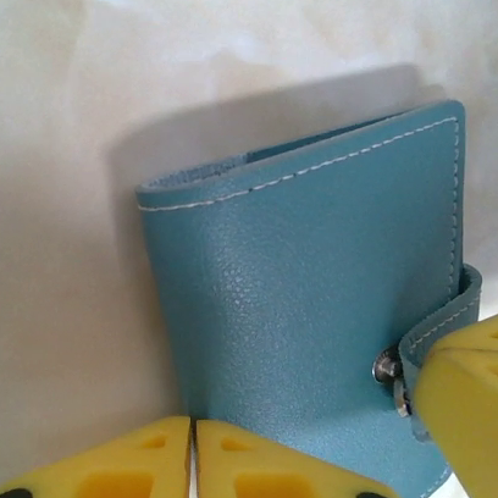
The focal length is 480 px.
Please report the distance between the fingertips and the snap at (382,368). Roughly is fine. Estimated at 2 inches.
